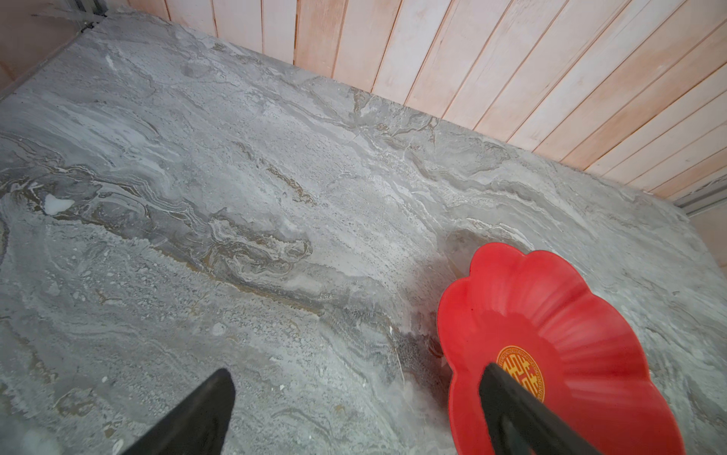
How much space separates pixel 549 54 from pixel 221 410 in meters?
0.551

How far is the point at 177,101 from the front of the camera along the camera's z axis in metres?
0.313

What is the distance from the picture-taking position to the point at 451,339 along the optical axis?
9.29 inches

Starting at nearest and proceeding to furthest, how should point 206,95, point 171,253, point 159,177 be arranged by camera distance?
point 171,253
point 159,177
point 206,95

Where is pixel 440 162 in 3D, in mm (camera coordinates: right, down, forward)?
(132, -104, 397)

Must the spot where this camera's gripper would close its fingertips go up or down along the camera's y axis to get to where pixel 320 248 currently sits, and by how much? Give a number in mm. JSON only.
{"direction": "up", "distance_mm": 37}

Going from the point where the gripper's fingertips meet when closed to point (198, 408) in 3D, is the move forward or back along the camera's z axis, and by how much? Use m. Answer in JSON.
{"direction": "back", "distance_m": 0.020}

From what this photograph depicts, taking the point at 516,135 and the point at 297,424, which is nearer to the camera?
the point at 297,424

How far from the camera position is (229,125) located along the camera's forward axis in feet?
1.043

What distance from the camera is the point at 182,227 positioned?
24.7cm

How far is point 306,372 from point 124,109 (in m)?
0.334

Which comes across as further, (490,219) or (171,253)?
(490,219)

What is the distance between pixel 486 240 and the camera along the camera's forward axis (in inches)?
13.81

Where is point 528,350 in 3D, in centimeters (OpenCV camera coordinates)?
(19.6, 12.3, 29.0)

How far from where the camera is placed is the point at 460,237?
0.340m

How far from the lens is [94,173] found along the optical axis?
248mm

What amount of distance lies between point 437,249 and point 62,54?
1.630ft

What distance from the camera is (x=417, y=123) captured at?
425 millimetres

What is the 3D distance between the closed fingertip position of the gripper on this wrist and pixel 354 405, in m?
0.153

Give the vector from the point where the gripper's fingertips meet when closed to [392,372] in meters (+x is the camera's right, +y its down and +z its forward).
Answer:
(0.034, 0.070, 0.146)

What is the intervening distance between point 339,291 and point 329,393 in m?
0.084

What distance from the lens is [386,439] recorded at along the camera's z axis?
0.215 meters

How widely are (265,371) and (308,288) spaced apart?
0.075 metres

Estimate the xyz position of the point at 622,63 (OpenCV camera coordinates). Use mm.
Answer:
(407, -245, 391)

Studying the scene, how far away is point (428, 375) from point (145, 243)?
288 mm

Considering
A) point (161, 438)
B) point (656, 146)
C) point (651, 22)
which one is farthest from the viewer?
point (656, 146)

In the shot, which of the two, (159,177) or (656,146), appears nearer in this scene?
(159,177)
